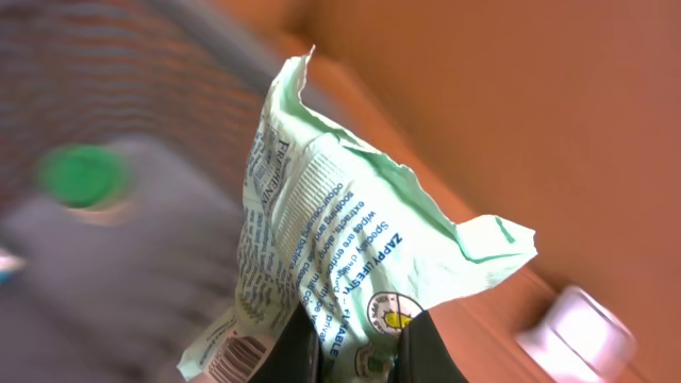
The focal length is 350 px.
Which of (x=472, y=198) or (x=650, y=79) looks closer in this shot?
(x=650, y=79)

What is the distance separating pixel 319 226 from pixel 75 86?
394 millimetres

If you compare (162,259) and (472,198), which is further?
(472,198)

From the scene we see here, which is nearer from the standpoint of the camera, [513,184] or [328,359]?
[328,359]

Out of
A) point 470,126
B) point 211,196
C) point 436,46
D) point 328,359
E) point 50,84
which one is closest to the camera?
point 328,359

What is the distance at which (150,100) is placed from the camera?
0.40 meters

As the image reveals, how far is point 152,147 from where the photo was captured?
1.508 feet

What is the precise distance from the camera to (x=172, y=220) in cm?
44.2

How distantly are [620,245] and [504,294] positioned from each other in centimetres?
19.2

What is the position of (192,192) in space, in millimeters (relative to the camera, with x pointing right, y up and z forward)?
(-201, 1, 460)

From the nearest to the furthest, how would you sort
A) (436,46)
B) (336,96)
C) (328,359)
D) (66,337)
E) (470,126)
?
(328,359) < (66,337) < (436,46) < (470,126) < (336,96)

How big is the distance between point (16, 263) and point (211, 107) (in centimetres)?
26.7

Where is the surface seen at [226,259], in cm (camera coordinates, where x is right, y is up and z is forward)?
(-15.0, -8.6, 44.5)

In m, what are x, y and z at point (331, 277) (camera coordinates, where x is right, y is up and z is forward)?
(-0.002, -0.018, 0.074)

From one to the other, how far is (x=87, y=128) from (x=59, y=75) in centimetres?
8.8

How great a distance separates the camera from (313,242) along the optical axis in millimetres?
77

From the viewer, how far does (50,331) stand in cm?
36.3

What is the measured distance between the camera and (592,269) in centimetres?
58.0

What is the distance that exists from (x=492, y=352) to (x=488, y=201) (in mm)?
260

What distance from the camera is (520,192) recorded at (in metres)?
0.58

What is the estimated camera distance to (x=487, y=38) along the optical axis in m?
0.47

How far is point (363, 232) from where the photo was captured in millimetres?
72

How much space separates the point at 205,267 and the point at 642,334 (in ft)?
2.38
